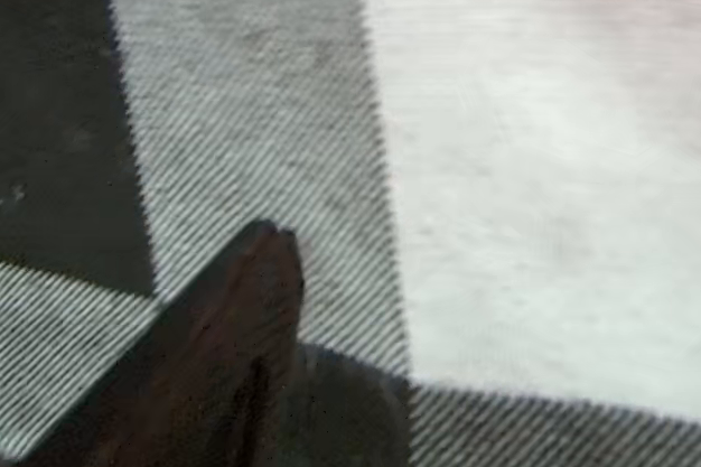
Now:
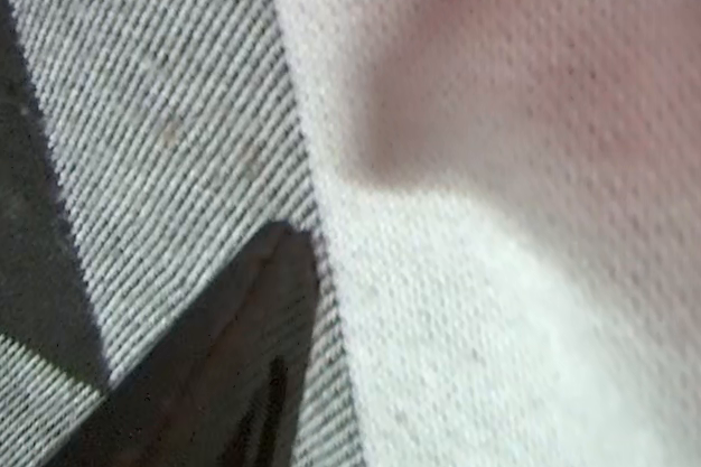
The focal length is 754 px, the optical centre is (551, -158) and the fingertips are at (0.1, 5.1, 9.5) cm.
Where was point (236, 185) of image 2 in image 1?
[304, 78]
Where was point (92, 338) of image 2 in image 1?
[141, 248]
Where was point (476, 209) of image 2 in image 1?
[489, 62]
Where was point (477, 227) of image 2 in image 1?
[494, 77]
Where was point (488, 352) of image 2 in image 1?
[497, 166]
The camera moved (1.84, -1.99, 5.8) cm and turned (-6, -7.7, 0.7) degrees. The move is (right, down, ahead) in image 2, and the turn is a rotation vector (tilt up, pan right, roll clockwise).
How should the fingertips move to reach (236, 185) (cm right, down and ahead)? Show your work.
Same point in image 1: (304, 78)
Lens distortion: small
Corrected for the turn = (304, 78) rotated by (6, 7.7, -0.7) degrees = (419, -10)
Shift in y = -10 - 185 = -195 px
Pixels from centre = -10 - (-158) = 148 px
Depth = (focal length * move down - pixels from centre * move ahead) / shift = (754 * (-1.99) - 148 * 5.8) / (-195) = (-1500.46 - 858.4) / (-195) = -2358.86 / (-195) = 12.1 cm
Right of the camera: about -5.1 cm
Down from the camera: about 5.1 cm
Offset = (right, down, depth) - fingertips = (-5.1, 5.1, 12.1) - (0.1, 5.1, 9.5) = (-5.2, 0.0, 2.6) cm
Between the fingers? no
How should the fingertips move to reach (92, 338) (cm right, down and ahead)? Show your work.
Same point in image 1: (141, 248)
Lens distortion: small
Corrected for the turn = (141, 248) rotated by (6, 7.7, -0.7) degrees = (283, 135)
Shift in y = 135 - 338 = -203 px
Pixels from centre = 135 - (-158) = 293 px
Depth = (focal length * move down - pixels from centre * move ahead) / shift = (754 * (-1.99) - 293 * 5.8) / (-203) = (-1500.46 - 1699.4) / (-203) = -3199.86 / (-203) = 15.8 cm
Right of the camera: about -9.6 cm
Down from the camera: about 9.7 cm
Offset = (right, down, depth) - fingertips = (-9.6, 9.7, 15.8) - (0.1, 5.1, 9.5) = (-9.7, 4.6, 6.3) cm
Between the fingers? no
